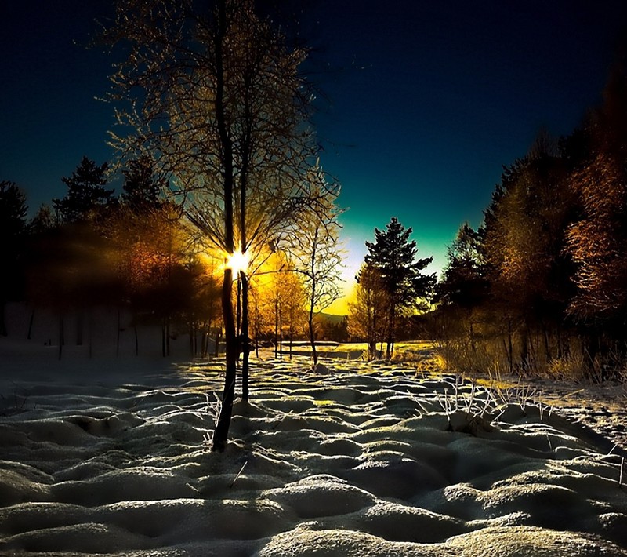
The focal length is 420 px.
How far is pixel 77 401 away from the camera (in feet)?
19.8

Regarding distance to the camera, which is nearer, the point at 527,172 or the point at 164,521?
the point at 164,521

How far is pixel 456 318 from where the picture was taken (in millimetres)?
22406

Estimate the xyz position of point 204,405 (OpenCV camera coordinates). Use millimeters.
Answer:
(-1563, 1809, 6074)

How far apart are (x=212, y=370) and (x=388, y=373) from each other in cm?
630

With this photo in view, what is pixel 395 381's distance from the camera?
8.65 meters

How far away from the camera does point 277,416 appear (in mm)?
5074

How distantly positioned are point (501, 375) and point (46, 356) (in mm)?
19949

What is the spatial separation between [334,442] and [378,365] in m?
11.8

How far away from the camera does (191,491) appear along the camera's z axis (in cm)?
282

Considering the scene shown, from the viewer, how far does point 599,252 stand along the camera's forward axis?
10.2m

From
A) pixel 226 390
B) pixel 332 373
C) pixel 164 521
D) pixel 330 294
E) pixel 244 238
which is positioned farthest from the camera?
pixel 330 294

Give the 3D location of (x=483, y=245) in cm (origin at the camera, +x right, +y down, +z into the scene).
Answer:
(738, -144, 1841)

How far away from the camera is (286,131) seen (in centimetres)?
448

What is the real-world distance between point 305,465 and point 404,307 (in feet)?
87.9

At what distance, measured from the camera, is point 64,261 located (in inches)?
826

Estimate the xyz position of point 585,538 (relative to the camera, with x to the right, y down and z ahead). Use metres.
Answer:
(1.35, 1.28, 2.10)

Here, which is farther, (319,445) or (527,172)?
(527,172)

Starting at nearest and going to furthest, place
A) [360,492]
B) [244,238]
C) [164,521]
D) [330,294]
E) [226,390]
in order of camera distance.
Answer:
[164,521]
[360,492]
[226,390]
[244,238]
[330,294]

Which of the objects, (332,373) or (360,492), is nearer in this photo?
(360,492)

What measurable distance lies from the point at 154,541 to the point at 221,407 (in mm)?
1829

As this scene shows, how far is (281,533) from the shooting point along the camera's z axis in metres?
2.22

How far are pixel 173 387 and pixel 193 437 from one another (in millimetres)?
4542
